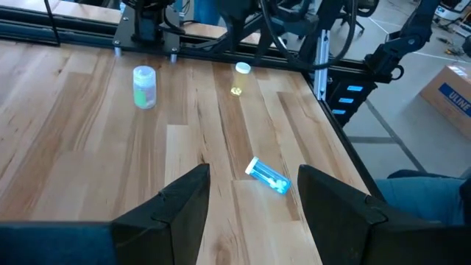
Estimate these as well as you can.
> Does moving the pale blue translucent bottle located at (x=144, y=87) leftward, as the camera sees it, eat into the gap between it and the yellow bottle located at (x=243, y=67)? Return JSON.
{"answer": "no"}
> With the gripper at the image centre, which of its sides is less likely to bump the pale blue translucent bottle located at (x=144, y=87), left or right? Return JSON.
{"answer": "right"}
